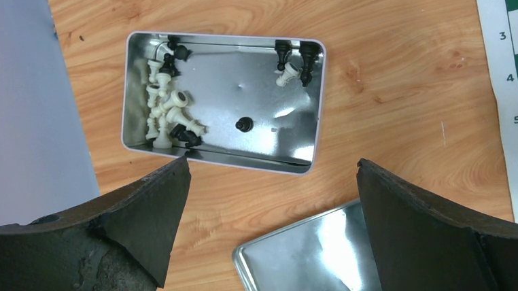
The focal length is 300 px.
Should the end effector go left or right so it's aligned with the board at 517,11? Reply in plain English. From the hand's current position, the board at 517,11 is to the right.
The white pawn at 175,115 is to the right of the end effector, true? Reply YES or NO. NO.
Give the along-axis distance from the fingertip plane to the white pawn at 175,115. Reply in plain English. Along where the gripper points, the separation between its tips and the white pawn at 175,115 is 123mm.
What forward advance puts the fingertips level with the board at 517,11? Reply in plain English. The board at 517,11 lies ahead of the gripper tips, along the gripper axis, by 156mm.
